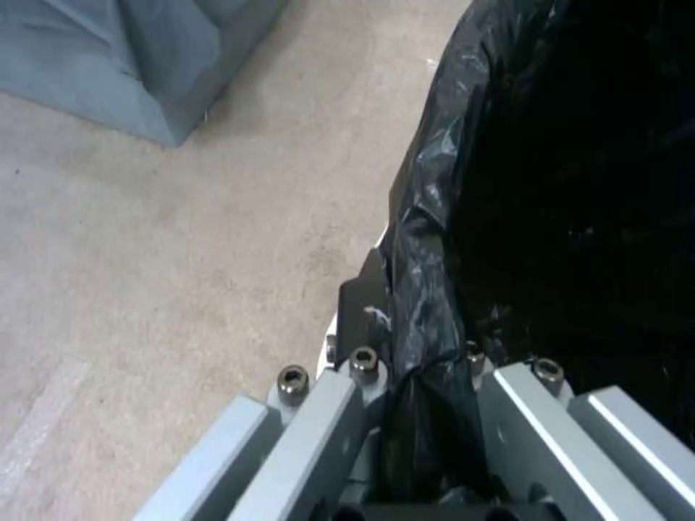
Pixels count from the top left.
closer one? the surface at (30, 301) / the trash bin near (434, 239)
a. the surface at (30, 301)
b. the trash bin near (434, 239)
b
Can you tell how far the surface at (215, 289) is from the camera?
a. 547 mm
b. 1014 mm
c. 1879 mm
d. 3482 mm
a
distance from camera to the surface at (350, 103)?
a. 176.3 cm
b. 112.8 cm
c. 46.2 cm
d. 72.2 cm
d
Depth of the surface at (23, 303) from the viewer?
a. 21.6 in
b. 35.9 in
a
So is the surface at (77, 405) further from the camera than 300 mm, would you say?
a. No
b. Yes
b
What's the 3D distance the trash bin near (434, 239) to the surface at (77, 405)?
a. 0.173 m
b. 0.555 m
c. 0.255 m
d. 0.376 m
b
